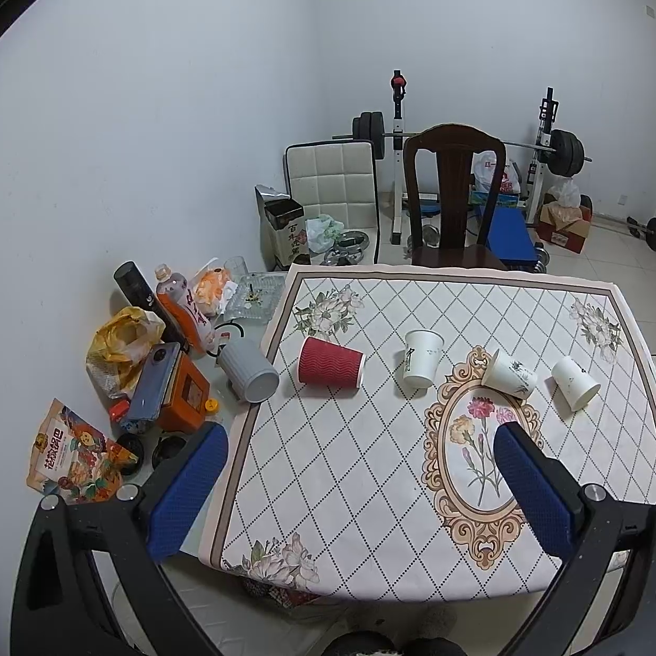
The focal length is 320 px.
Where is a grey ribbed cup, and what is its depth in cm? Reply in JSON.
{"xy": [250, 369], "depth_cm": 54.1}
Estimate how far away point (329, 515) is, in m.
0.440
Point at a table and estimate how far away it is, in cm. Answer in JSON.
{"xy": [356, 499], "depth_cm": 45.5}
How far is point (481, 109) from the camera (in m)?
1.709
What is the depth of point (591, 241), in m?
2.028
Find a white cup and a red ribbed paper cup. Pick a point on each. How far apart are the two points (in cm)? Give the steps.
White cup: pixel (420, 358), depth ≈ 55.0 cm
Red ribbed paper cup: pixel (331, 366), depth ≈ 54.6 cm
Offset across the image ≈ 15.4 cm
Depth offset = 55.0 - 54.6 = 0.4 cm
Straight-line distance = √(offset across the image² + depth offset²) = √(15.4² + 0.4²) = 15.4 cm
